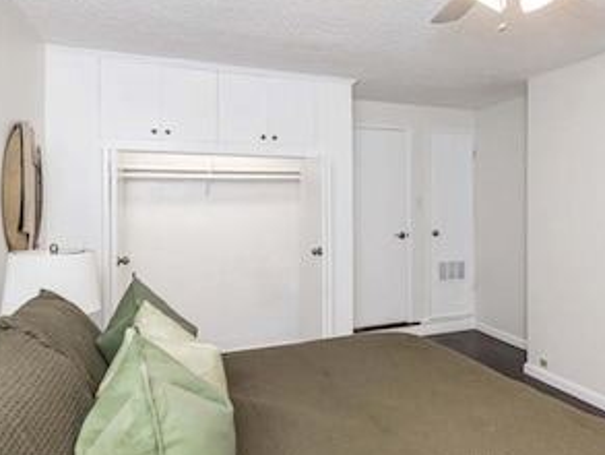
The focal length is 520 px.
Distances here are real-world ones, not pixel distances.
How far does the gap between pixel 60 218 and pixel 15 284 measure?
126cm

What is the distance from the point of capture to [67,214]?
138 inches

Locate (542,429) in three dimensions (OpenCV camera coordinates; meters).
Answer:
(0.76, 0.64, 1.56)

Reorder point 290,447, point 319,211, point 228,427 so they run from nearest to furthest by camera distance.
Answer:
point 228,427
point 290,447
point 319,211

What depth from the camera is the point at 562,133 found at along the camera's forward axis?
3285mm

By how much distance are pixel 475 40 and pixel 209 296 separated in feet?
8.73

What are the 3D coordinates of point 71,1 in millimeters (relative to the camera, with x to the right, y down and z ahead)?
(-1015, -1054, 2645)

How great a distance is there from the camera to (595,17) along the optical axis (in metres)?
2.35

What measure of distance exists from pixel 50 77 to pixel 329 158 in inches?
68.8

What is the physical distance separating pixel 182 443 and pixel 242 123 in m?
2.83

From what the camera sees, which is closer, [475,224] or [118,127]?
[118,127]

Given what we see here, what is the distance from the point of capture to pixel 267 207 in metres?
4.28

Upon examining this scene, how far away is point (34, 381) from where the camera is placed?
51.5 inches

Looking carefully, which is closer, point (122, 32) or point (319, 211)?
point (122, 32)

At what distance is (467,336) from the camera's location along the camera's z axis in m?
4.83

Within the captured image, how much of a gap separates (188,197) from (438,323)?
102 inches

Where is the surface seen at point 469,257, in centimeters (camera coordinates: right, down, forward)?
(171, 30, 505)

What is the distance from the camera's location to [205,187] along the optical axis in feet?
13.6

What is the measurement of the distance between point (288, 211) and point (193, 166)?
786mm

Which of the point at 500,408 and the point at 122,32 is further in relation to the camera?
the point at 122,32

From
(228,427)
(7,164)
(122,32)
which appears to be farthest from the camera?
(122,32)

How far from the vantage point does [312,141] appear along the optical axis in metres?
3.83

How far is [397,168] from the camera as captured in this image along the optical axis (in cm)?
482
